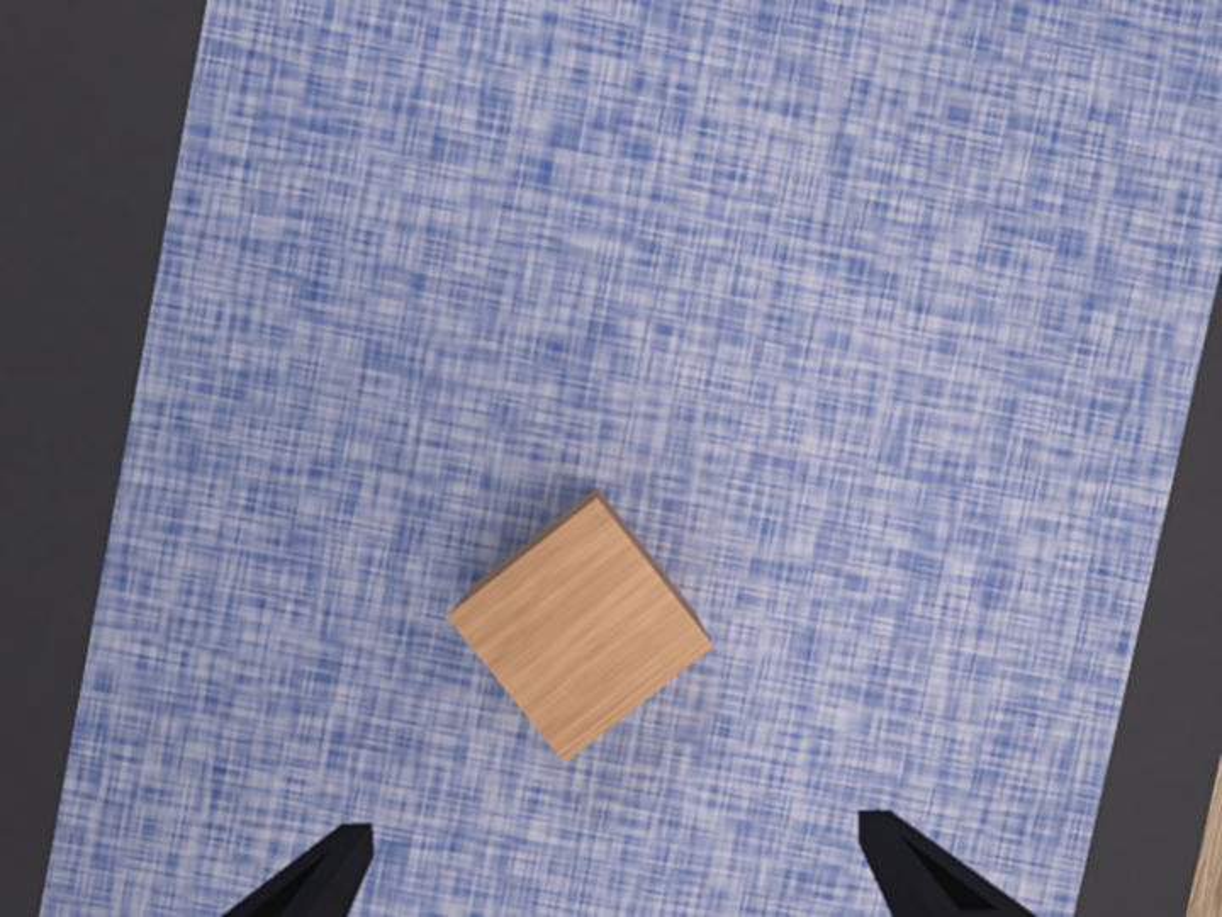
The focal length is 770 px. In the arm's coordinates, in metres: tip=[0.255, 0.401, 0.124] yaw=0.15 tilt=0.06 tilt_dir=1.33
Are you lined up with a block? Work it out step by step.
Block: at (581, 625)
Spot straight below the gripper: (607, 637)
Offset right in the image ~ -0.006 m
Offset up in the image ~ 0.004 m
Image right, in the arm's axes = (cos(yaw), sin(yaw)) = (cos(0.15), sin(0.15)) = (0.989, 0.149)
Image up, in the arm's axes = (-sin(yaw), cos(yaw)) = (-0.149, 0.989)
Move = offset right * image right + offset up * image up = -0.006 * (0.989, 0.149) + 0.004 * (-0.149, 0.989) = (-0.007, 0.003) m
New position = tip + move = (0.255, 0.401) + (-0.007, 0.003) = (0.248, 0.404) m
Distance to move = sqrt((-0.007)**2 + 0.003**2) = 0.008 m
Lined up (within 0.02 m)? 0.008 < 0.02, so yes
